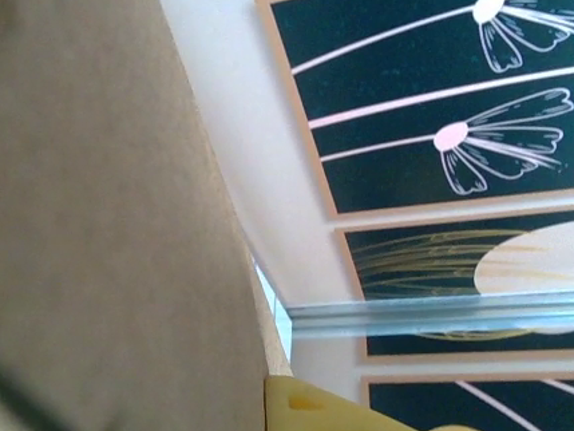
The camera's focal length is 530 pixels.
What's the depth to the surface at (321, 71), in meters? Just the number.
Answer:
0.479
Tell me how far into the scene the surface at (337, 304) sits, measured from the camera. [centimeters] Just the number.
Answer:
87.4
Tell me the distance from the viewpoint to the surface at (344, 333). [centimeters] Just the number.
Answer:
87.8
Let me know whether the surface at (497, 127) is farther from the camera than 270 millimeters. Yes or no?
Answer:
Yes.
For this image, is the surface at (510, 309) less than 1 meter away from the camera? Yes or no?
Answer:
Yes.
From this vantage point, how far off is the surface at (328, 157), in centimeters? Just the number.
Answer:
57.5
